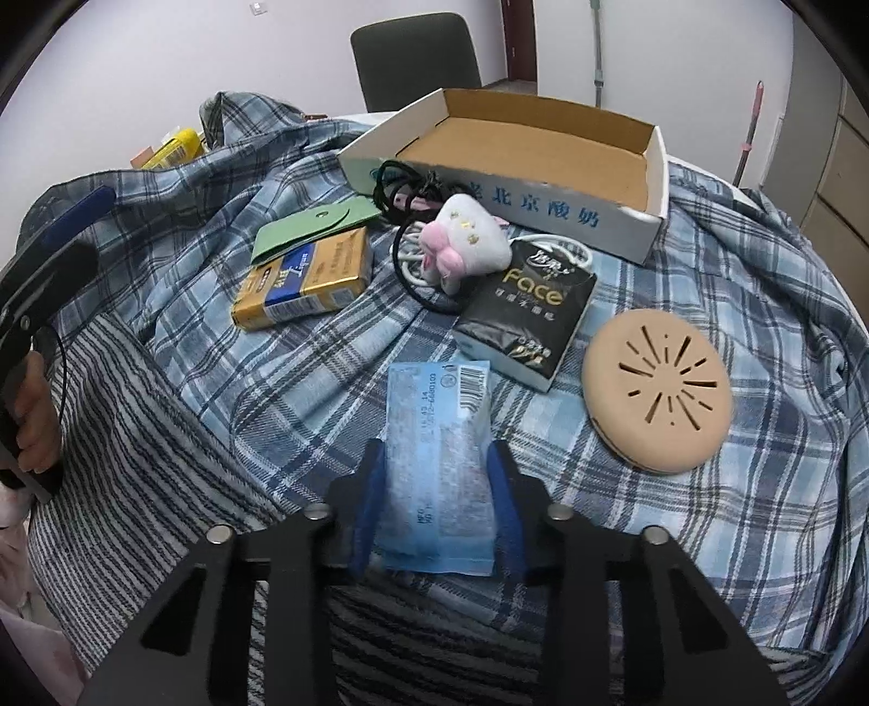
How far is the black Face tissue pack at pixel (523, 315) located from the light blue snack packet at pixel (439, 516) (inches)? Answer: approx. 3.5 in
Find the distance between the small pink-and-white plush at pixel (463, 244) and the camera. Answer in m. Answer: approx. 0.147 m
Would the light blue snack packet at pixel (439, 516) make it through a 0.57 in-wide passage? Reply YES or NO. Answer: NO
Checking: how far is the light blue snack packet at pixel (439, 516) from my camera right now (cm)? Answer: approx. 10.0 cm
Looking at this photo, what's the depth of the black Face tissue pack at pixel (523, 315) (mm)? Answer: approx. 140 mm
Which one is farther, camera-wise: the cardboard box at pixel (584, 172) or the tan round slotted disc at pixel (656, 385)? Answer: the cardboard box
